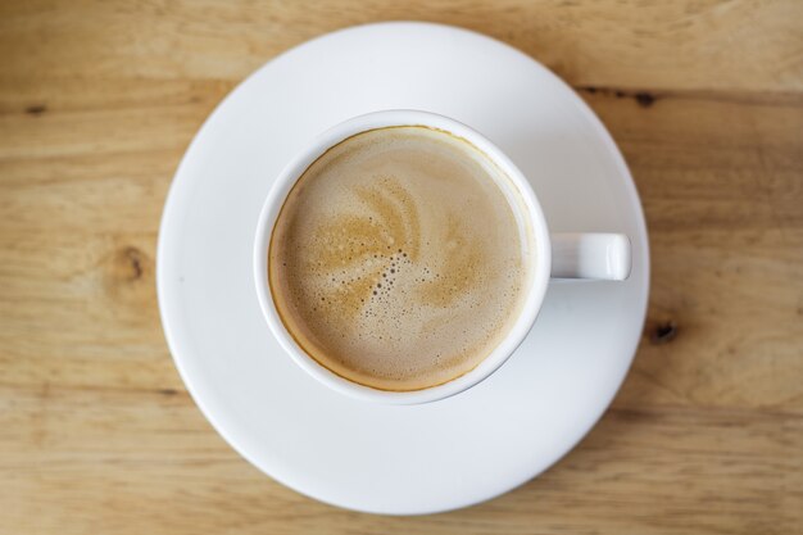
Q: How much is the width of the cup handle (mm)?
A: around 13 millimetres
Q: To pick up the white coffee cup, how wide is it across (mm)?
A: around 77 millimetres
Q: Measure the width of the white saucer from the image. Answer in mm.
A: around 149 millimetres
